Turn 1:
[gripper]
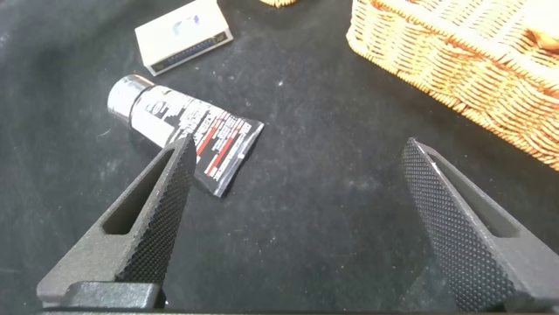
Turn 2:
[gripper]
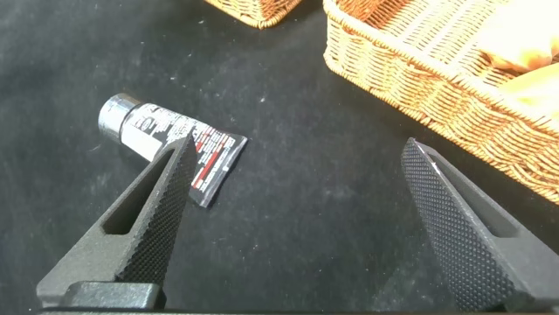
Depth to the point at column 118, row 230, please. 3.3 inches
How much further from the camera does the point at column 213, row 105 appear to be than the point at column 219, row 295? 3.1 inches
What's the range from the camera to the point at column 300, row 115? 11.1 inches
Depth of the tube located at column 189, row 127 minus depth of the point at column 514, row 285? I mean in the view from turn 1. 7.2 inches
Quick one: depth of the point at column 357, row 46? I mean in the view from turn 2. 9.7 inches
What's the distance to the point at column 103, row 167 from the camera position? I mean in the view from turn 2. 11.5 inches
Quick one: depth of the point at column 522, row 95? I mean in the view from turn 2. 7.8 inches
